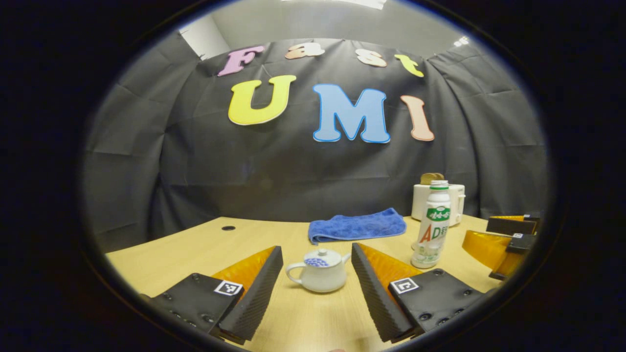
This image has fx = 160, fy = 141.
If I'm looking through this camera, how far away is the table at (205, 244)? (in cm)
35.4 cm
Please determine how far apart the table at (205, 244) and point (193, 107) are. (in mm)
828 mm
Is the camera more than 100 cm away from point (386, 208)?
no
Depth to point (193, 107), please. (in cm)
60.1 cm
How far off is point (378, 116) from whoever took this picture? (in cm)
63.0 cm
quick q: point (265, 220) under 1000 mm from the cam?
yes
